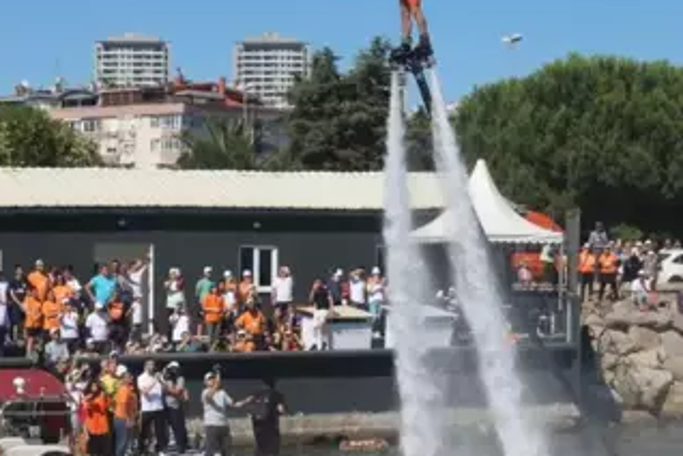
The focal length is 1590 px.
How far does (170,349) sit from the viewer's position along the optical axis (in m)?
40.6

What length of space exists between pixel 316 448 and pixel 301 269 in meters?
6.34

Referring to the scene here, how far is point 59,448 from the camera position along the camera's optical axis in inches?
1275

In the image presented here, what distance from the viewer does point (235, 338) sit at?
41025 millimetres

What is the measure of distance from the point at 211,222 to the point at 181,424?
857 centimetres

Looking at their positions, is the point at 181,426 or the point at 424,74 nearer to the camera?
the point at 424,74

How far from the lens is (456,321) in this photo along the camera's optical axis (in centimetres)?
3878

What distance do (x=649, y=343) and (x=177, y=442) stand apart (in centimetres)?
1918

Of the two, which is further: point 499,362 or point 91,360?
point 91,360

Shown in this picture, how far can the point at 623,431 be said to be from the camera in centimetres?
4539

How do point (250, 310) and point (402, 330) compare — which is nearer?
point (402, 330)

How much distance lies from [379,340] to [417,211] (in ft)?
15.2

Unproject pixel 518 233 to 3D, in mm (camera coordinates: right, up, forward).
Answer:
(4805, -147, 43251)

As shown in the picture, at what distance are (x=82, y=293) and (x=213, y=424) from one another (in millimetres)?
8023

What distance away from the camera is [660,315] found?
51819 millimetres

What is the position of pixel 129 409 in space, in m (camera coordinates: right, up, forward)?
(-4.69, -4.02, 34.97)

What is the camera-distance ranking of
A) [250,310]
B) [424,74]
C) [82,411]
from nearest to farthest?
[424,74] < [82,411] < [250,310]

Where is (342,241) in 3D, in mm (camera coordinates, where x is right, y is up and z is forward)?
(30, -403, 45682)

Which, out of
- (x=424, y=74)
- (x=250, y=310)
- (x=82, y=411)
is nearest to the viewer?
(x=424, y=74)

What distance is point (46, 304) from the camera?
38.7m

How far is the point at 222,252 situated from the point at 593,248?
49.9 ft

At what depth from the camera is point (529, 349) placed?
4335cm

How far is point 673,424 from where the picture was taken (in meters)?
46.9
